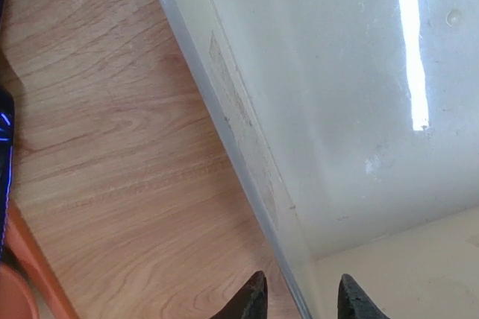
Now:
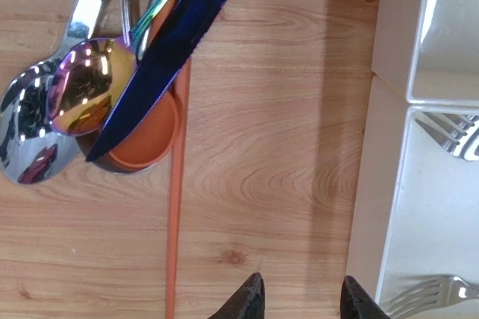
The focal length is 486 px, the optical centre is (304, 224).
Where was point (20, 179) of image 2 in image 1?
out of view
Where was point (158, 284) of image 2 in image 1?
out of view
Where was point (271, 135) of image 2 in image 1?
[170, 257]
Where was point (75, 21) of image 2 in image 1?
out of view
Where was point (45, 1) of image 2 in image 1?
out of view
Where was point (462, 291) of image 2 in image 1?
out of view
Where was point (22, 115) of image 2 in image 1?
out of view
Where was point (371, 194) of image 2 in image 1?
out of view
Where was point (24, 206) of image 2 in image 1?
out of view
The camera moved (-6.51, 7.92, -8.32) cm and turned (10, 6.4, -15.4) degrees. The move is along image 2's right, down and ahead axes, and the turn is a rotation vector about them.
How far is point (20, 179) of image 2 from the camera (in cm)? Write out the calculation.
Same point in image 1: out of view, so can't triangulate
Estimated depth ≈ 24.1 cm
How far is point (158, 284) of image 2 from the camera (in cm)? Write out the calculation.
Same point in image 1: out of view, so can't triangulate
Estimated depth ≈ 30.9 cm
